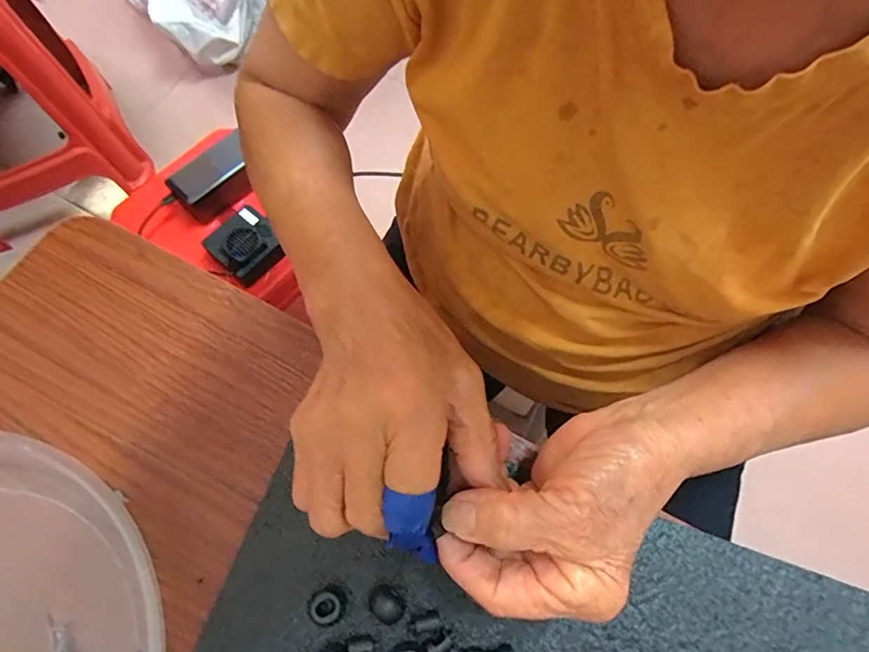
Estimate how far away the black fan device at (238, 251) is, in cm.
57.5
